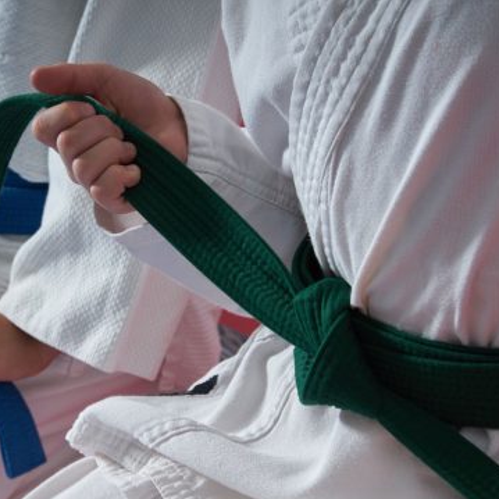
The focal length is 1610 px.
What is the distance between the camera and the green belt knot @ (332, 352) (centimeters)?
From where the picture was taken, the green belt knot @ (332, 352) is about 97.1 centimeters away.

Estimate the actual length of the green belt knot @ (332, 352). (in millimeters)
Tip to tip, the green belt knot @ (332, 352) measures about 80 millimeters.

